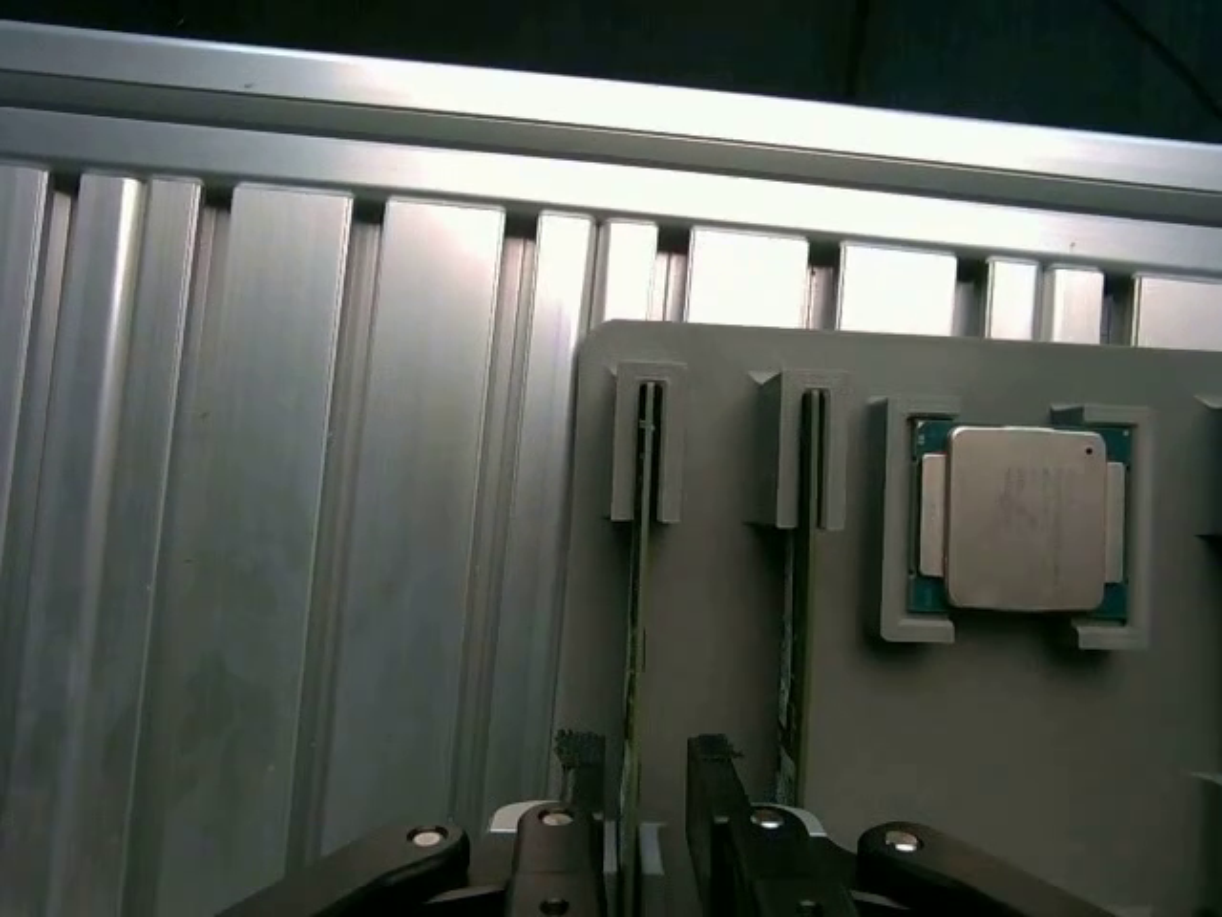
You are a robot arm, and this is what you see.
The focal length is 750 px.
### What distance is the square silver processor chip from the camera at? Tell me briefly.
In camera coordinates, the square silver processor chip has a depth of 0.174 m.

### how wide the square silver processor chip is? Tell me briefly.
To fit around the square silver processor chip, the fingers should spread 0.038 m.

